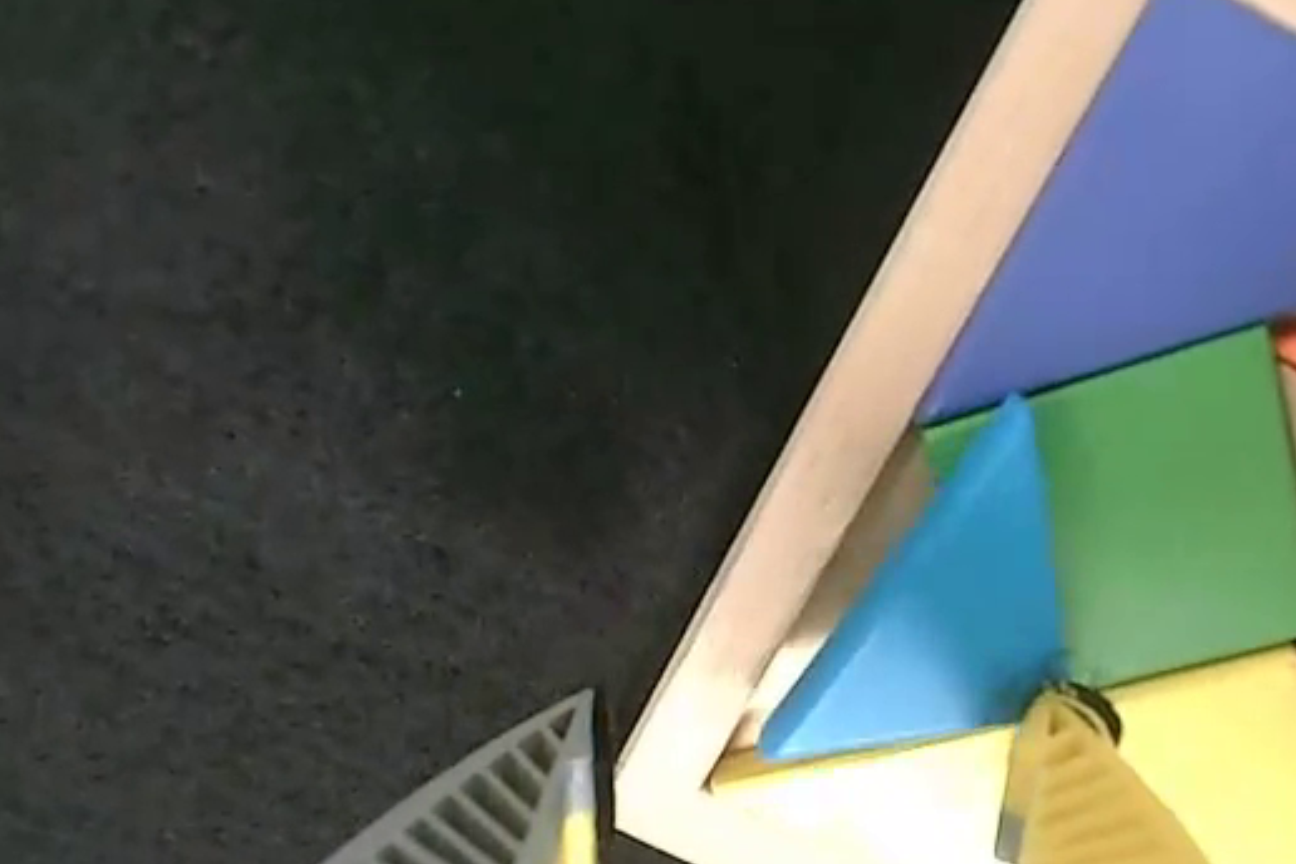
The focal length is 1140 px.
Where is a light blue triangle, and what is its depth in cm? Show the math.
Location: (933, 606)
Opposite edges: (879, 566), (1043, 683)
Size in the image = sqrt((1043 - 879)**2 + (683 - 566)**2) = 201 px
Real size ~ 2.2 cm
Depth = focal length * real size / size in the image = 1140 * 2.2 / 201 = 12.5 cm
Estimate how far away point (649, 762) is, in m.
0.14
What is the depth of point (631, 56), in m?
0.11
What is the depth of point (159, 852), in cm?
15.1
